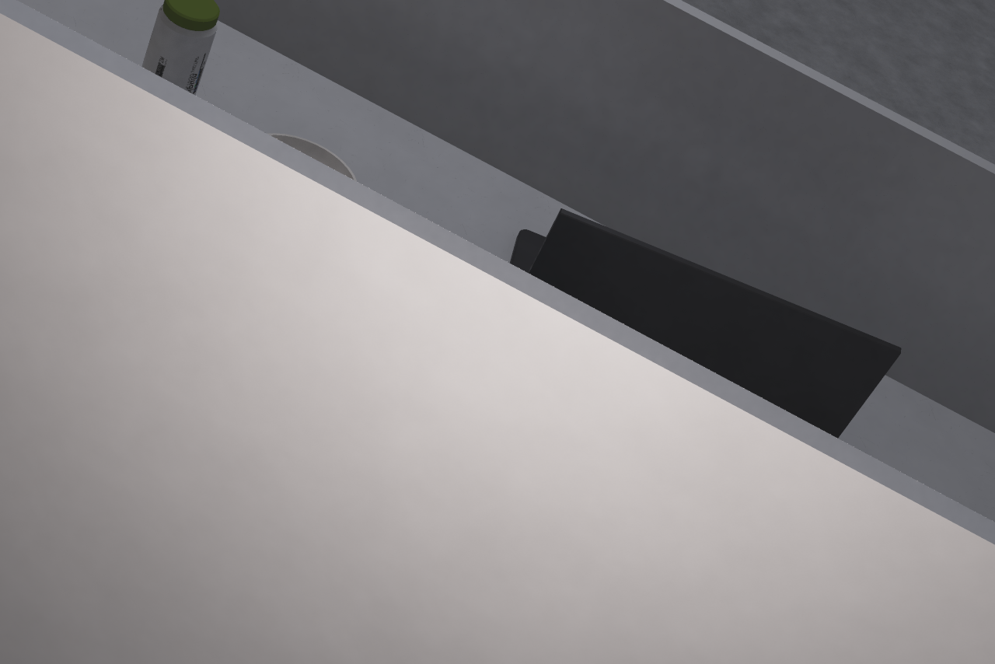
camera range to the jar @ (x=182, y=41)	202 centimetres
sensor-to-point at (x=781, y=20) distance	457 centimetres
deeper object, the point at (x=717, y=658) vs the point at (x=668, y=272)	the point at (x=668, y=272)
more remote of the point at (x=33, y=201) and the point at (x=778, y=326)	the point at (x=778, y=326)
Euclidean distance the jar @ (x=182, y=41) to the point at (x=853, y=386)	75 centimetres
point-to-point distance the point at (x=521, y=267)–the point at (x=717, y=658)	88 centimetres
